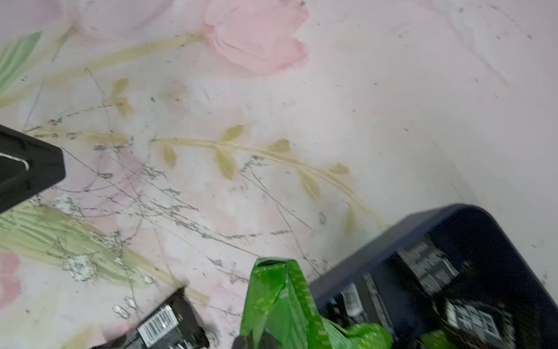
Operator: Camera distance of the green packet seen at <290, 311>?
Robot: around 11.3 centimetres
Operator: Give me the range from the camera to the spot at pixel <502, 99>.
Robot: around 31.9 centimetres
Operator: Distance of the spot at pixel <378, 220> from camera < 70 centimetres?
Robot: yes
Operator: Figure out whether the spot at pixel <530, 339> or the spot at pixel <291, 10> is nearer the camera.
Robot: the spot at pixel <530, 339>
